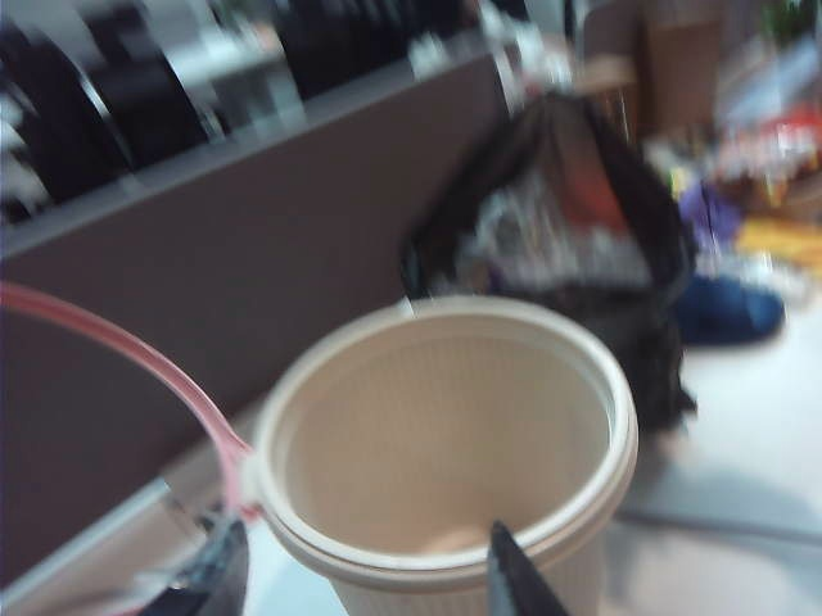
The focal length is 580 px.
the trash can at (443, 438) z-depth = 53 centimeters
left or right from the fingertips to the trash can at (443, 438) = right
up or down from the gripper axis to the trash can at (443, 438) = down
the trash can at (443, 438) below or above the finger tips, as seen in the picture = above
